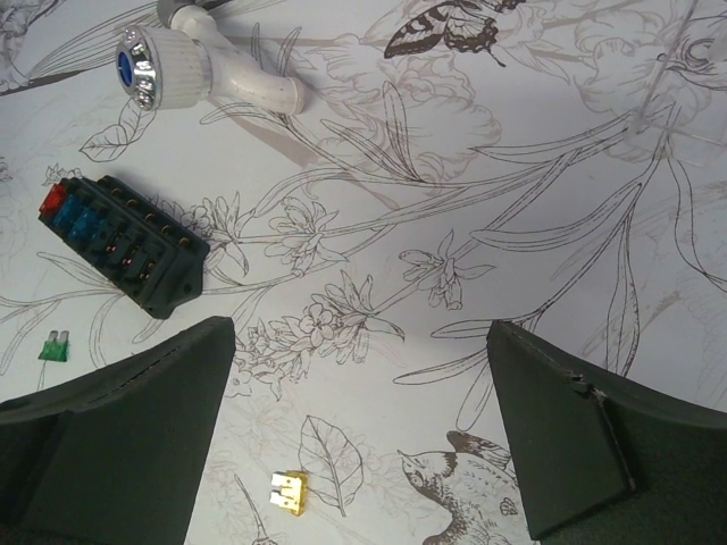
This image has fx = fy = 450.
**Question:** Please report the left/right offset of the fuse box near <123, 243> from the gripper. (in centimetres) No need to be exact. Just the number. Positive means right.
**Answer:** -13

**Question:** If the hand keeps moving straight where it points, how far until the fingertips are level with the fuse box near <123, 243>? (in centimetres) No need to be exact. Just the number.
**Answer:** 9

**Question:** Which one are the fingertips closer to: the yellow fuse near <290, 492> or the green fuse near <53, 345>?
**Answer:** yellow fuse

